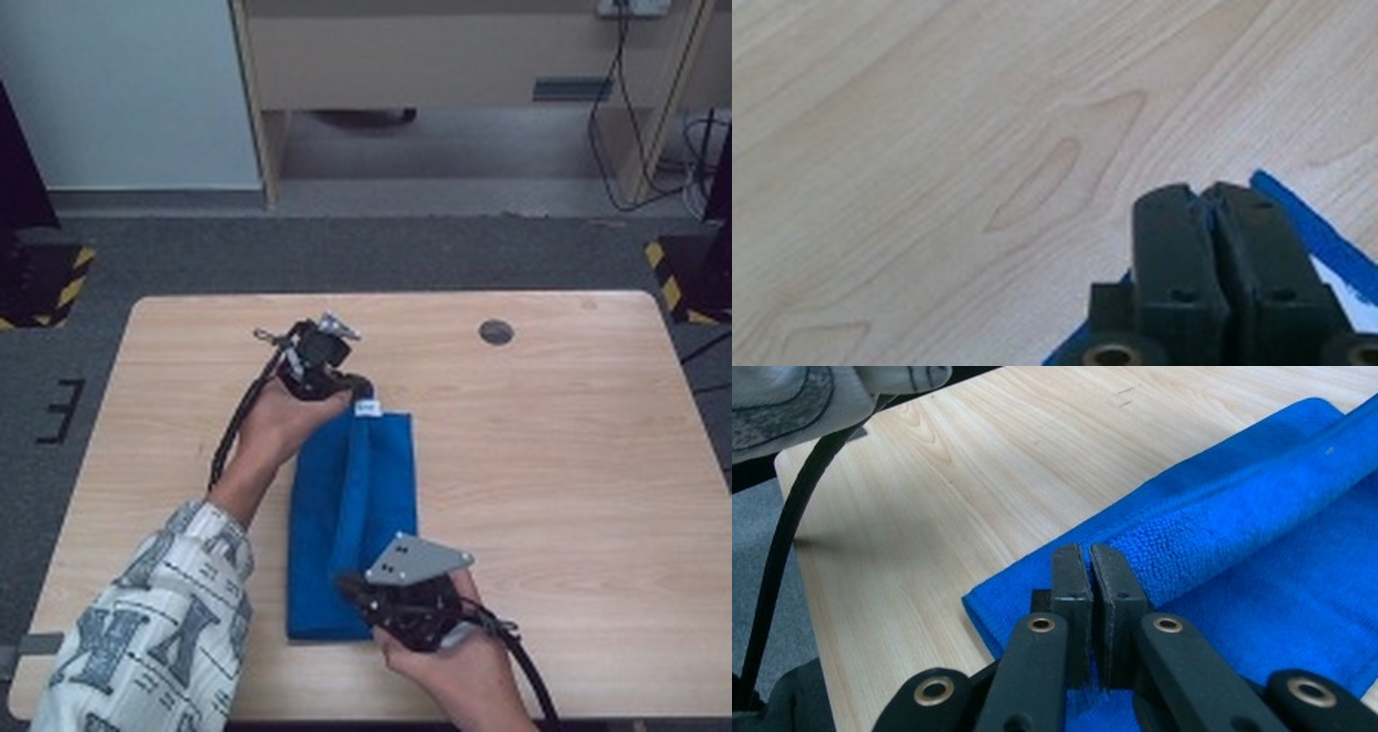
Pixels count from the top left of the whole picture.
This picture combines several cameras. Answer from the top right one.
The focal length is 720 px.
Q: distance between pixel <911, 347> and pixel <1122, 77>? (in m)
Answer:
~0.097 metres
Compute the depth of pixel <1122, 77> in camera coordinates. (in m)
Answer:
Close to 0.213 metres.
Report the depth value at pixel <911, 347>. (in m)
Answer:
Somewhere near 0.181 metres.
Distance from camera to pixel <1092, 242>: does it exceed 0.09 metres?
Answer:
Yep
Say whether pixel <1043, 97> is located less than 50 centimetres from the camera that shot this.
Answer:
Yep
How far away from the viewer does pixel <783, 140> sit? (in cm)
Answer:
It's roughly 20.9 centimetres from the lens.
